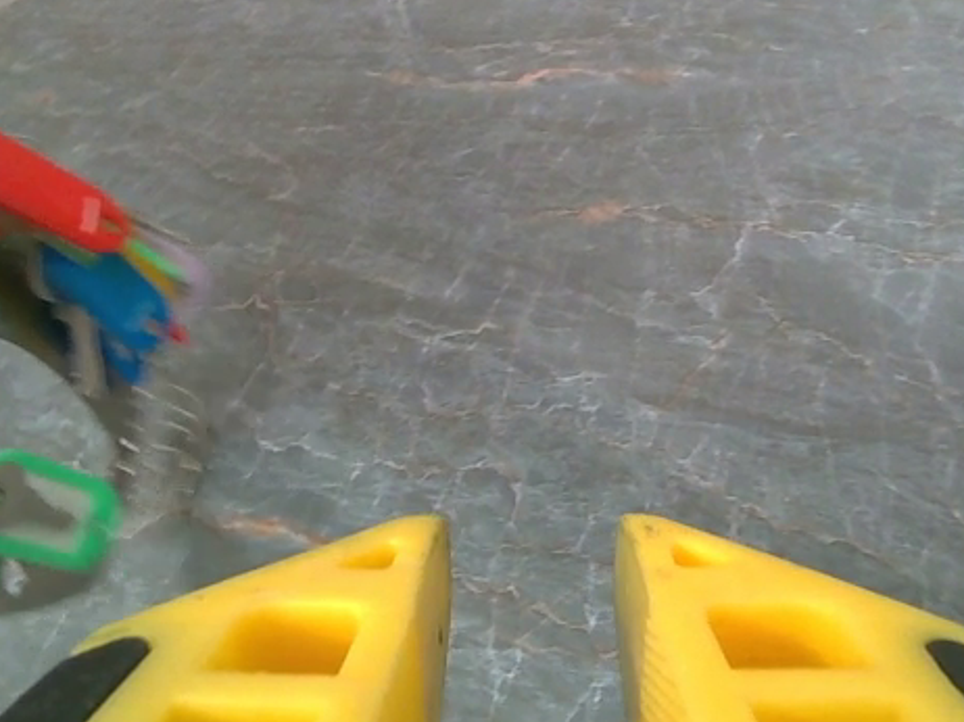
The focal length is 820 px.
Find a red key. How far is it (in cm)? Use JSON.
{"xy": [7, 180], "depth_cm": 20.5}
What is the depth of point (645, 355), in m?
0.294
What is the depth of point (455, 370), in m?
0.304
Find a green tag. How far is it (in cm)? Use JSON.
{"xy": [44, 512], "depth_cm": 18.9}
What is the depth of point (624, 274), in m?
0.323
